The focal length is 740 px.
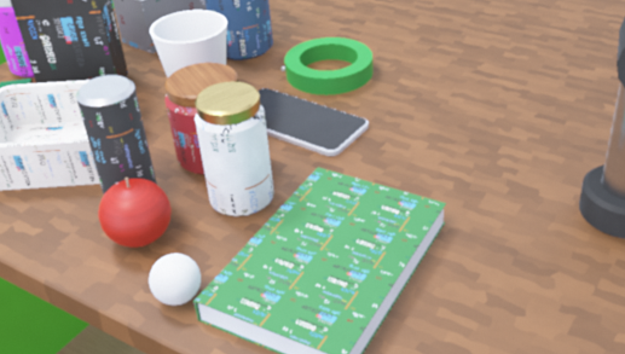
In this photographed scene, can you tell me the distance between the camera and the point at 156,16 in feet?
3.37

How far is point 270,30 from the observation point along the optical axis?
1.01 metres

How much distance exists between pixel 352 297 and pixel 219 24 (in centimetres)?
44.8

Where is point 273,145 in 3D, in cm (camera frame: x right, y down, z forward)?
(-4.3, -3.6, 83.9)

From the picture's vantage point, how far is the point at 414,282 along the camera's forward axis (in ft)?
2.14

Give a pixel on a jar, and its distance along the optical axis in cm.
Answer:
(235, 148), 68.7 cm

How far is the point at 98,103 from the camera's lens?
2.219 ft

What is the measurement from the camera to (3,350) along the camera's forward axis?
1.49m

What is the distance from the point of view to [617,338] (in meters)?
0.58

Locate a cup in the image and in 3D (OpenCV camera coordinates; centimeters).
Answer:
[190,30], at (-15.4, -18.5, 93.9)

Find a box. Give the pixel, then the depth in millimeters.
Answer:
(156, 1), 1017 millimeters

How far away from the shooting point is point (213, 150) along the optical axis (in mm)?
692

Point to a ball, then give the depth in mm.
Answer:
[174,279], 625 mm

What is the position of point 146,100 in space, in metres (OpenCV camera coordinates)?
(-0.207, -0.096, 0.939)

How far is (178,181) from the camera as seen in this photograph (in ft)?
2.61

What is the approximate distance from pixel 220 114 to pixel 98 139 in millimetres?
122

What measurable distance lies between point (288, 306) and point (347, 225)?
0.359ft
